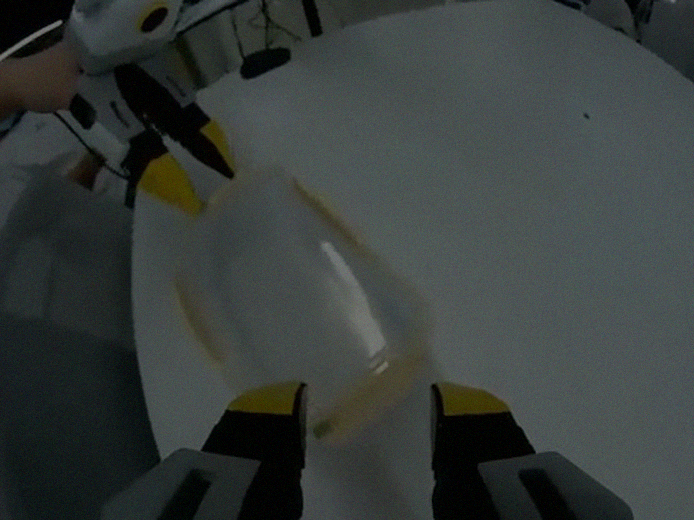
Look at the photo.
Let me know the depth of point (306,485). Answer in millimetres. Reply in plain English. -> Close to 175 mm.
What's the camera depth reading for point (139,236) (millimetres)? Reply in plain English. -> 331 mm.
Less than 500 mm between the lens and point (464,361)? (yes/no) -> yes
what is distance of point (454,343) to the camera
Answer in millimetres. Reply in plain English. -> I'd estimate 205 mm.
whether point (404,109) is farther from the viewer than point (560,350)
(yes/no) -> yes
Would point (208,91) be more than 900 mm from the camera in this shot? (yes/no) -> no
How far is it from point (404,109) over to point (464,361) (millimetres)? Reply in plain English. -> Around 291 mm, point to point.
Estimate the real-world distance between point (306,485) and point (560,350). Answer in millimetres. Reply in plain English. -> I'd say 205 mm.
